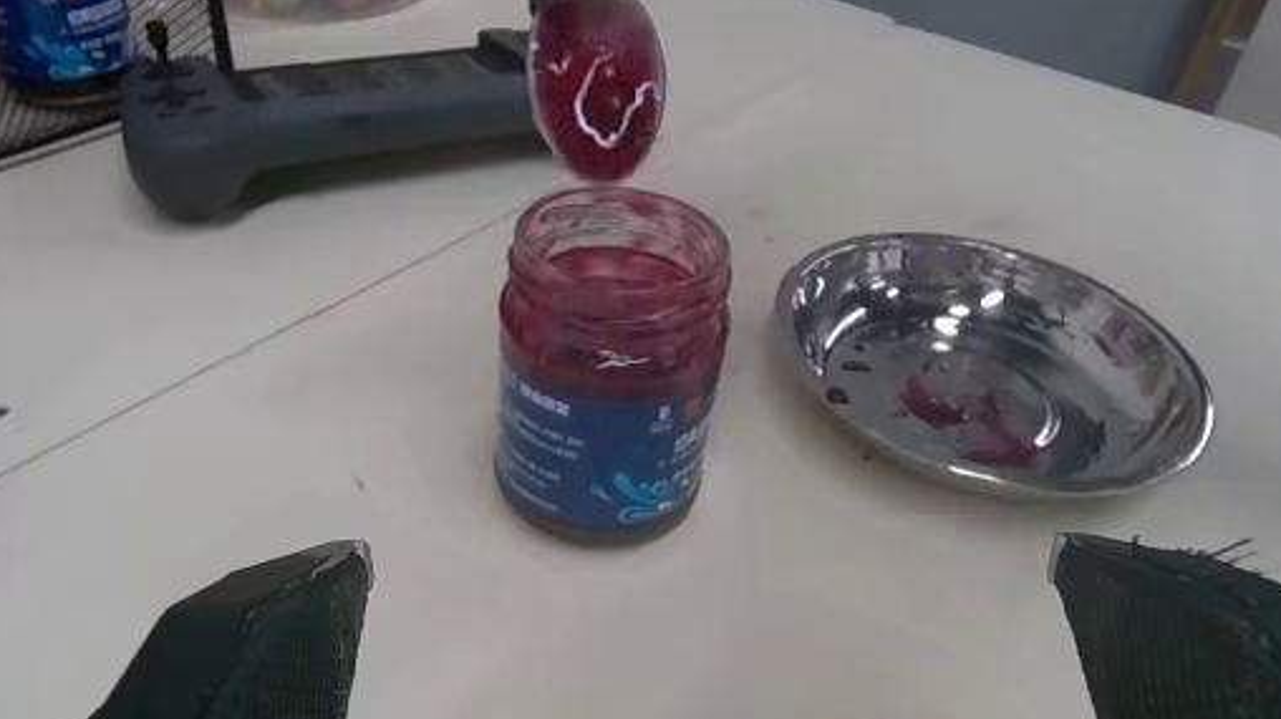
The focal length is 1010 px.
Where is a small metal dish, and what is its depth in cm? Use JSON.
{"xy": [977, 362], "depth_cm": 35.2}
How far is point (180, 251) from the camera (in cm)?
36.1
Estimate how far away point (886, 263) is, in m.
0.36
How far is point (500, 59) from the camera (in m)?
0.44
